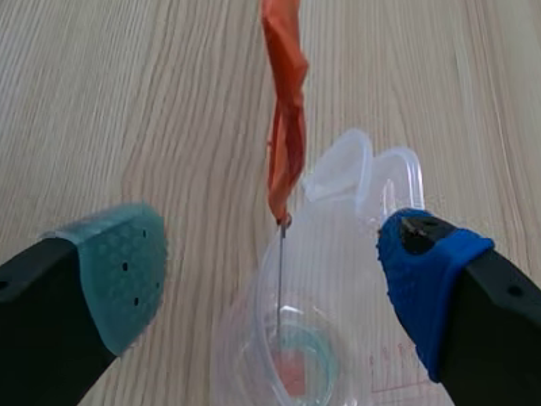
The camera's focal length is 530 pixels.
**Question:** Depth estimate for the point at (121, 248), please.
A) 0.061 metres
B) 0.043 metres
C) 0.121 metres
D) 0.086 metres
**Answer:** C

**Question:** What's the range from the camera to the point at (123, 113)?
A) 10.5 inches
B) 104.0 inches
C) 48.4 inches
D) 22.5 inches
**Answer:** A

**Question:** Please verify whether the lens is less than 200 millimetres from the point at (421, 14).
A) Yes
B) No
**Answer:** B

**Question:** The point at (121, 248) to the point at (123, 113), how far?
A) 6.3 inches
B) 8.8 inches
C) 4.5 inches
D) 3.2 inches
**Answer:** A

